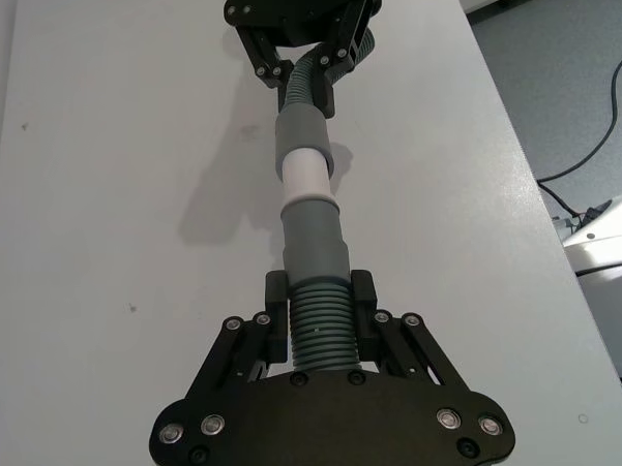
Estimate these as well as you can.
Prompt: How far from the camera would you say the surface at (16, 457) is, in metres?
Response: Approx. 0.288 metres

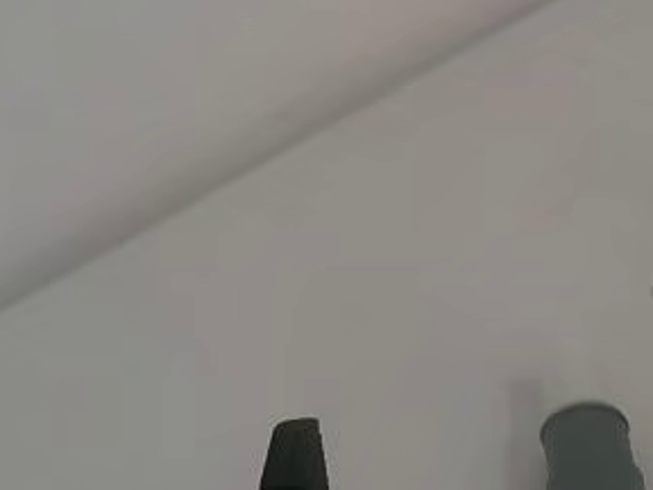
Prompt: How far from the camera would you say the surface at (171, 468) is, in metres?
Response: Approx. 0.286 metres

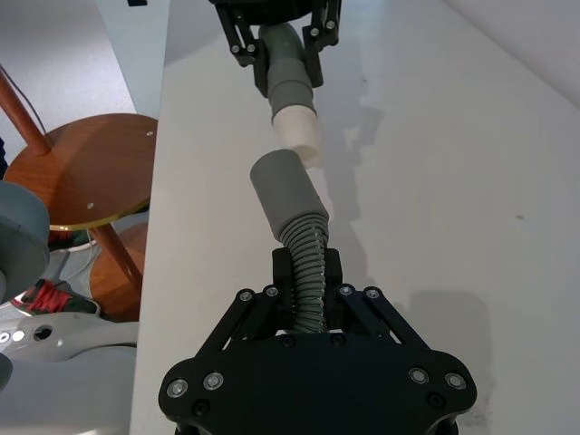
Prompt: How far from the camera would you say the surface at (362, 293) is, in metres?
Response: Approx. 0.150 metres

